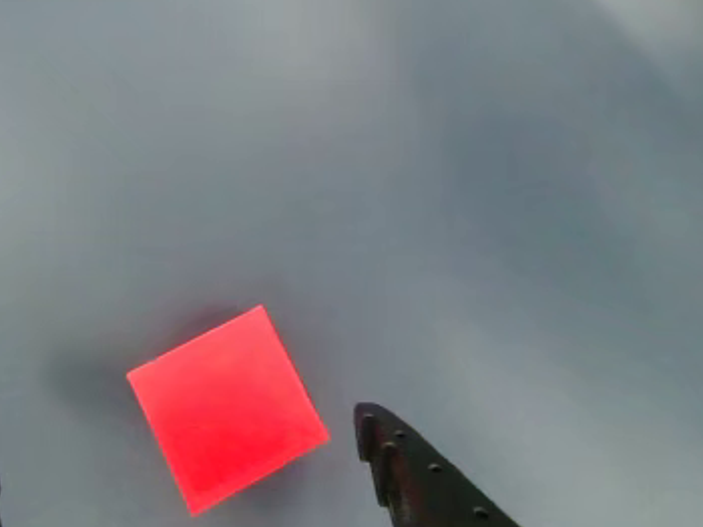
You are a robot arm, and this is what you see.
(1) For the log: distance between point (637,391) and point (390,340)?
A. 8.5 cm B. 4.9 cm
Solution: A
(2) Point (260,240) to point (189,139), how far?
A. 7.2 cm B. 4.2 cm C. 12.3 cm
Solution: B
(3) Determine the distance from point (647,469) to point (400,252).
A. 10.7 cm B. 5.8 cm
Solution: A
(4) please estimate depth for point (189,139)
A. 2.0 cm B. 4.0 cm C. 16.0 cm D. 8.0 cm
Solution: C
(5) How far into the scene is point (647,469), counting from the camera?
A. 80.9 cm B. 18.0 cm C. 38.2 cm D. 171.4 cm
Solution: B
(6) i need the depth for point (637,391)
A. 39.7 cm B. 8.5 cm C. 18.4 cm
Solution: C
